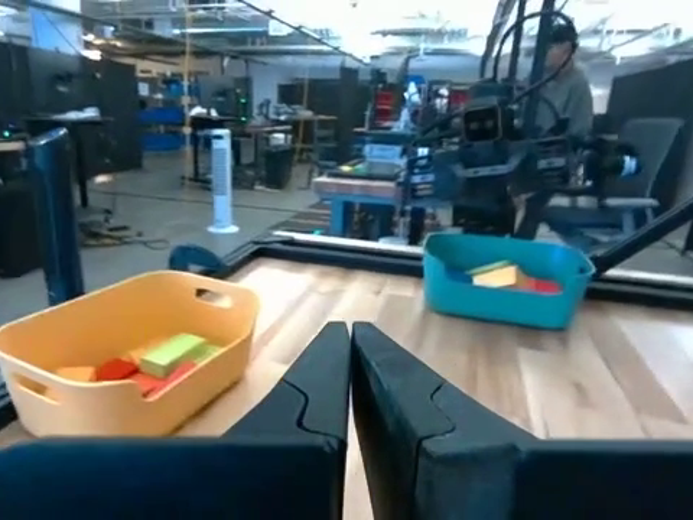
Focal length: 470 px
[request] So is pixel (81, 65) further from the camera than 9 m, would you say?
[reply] No.
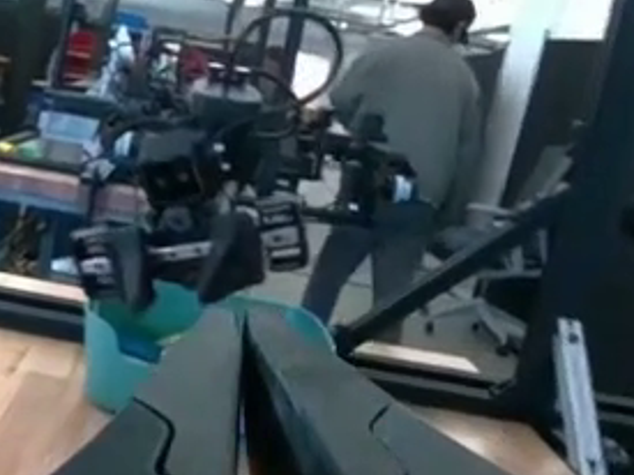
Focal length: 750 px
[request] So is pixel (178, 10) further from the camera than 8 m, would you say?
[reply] No.
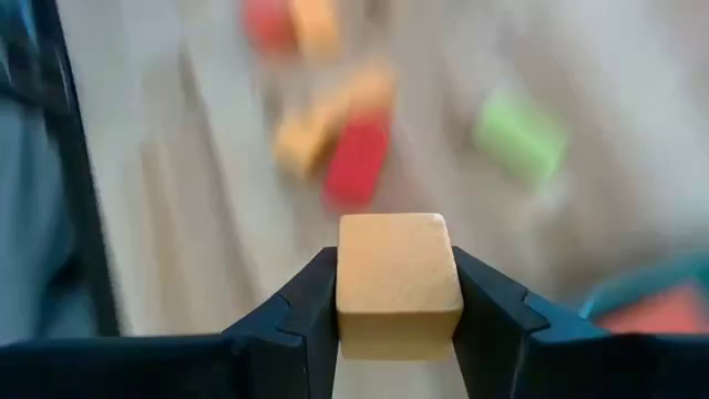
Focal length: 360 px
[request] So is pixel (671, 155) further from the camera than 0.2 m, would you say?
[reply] Yes.
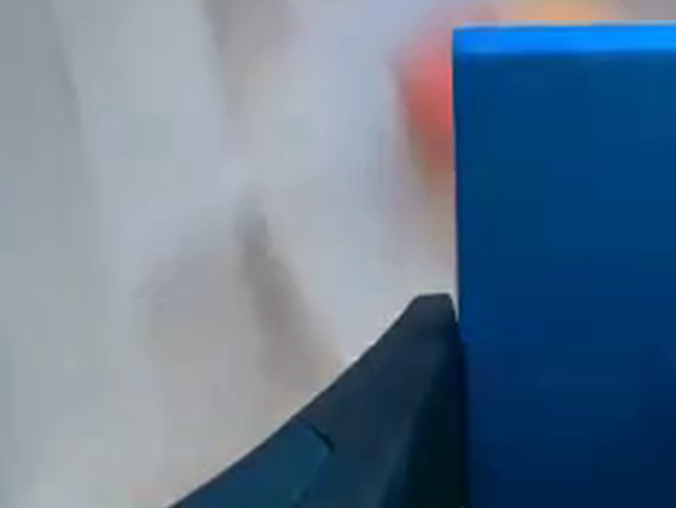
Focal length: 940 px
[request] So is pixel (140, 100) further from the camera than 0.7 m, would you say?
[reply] No.
